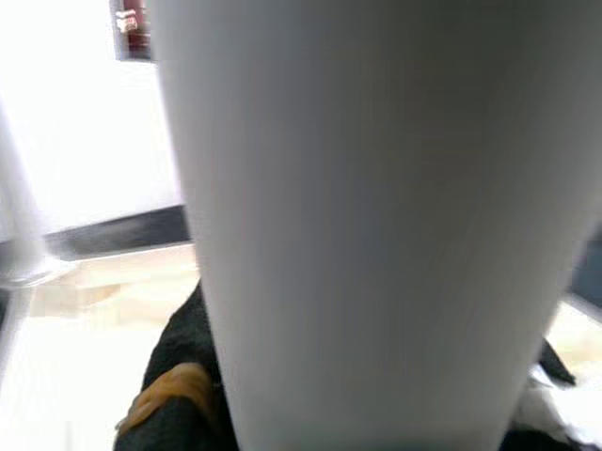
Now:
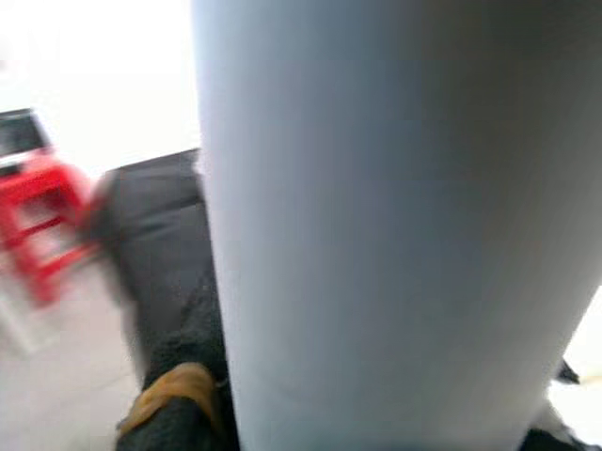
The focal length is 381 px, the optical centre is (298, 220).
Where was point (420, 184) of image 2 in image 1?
out of view
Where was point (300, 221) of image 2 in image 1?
out of view
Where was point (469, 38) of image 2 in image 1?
out of view
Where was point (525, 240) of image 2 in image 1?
out of view
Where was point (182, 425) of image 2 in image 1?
on the gripper
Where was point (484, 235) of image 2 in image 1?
out of view
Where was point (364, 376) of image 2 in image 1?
out of view
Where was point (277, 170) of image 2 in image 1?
out of view
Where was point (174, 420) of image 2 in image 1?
on the gripper
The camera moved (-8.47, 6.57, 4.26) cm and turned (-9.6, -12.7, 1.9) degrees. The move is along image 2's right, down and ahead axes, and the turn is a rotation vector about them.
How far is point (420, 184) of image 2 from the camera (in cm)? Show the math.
In image 1: out of view, so can't triangulate
Depth: about 4.2 cm
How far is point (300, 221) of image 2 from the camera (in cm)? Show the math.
In image 1: out of view, so can't triangulate
Depth: about 4.7 cm
